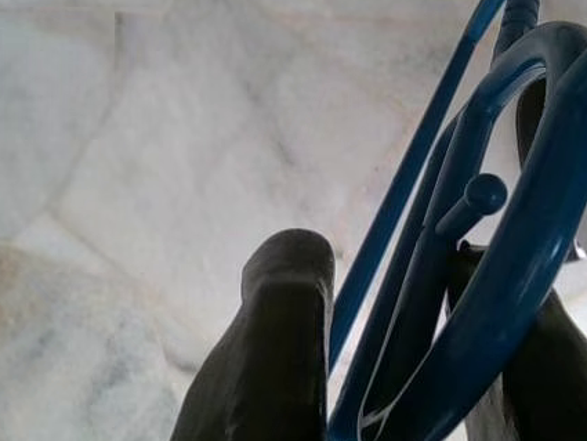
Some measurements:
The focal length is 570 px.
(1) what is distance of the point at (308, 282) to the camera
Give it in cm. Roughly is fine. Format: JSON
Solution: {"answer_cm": 8}
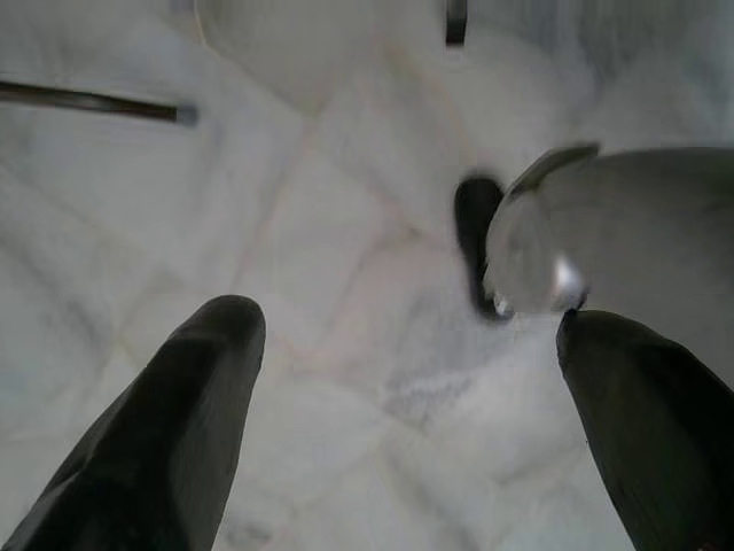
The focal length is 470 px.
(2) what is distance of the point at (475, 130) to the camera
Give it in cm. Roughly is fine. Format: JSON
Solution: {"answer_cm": 58}
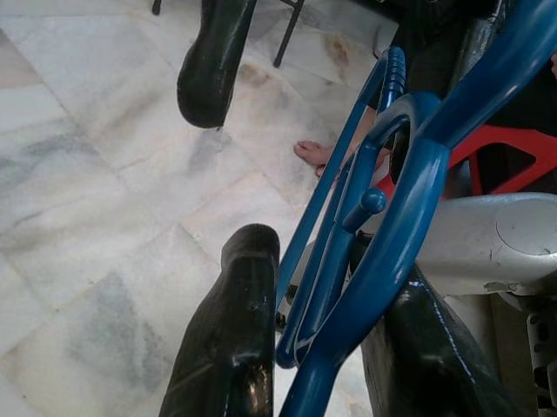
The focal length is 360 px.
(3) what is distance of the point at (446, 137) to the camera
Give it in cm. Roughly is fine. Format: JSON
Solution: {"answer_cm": 6}
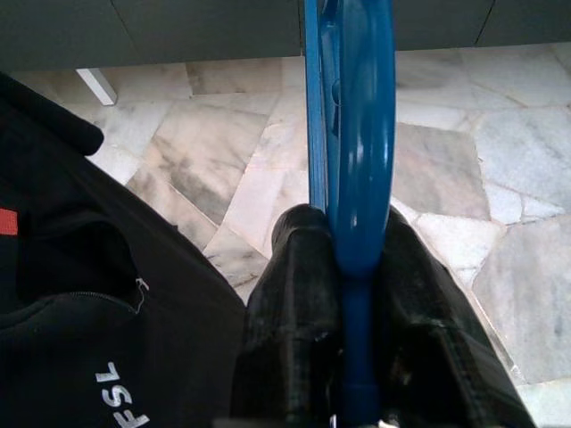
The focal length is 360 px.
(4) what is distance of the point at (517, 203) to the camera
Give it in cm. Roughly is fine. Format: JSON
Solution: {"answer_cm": 86}
